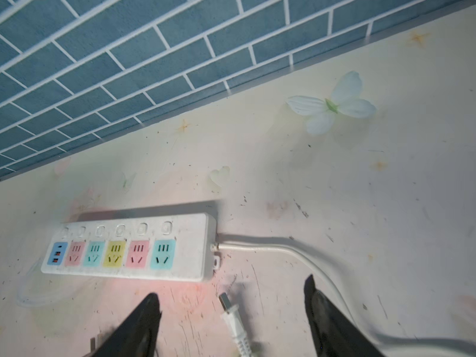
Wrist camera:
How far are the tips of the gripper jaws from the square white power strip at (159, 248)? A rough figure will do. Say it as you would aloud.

Twenty centimetres

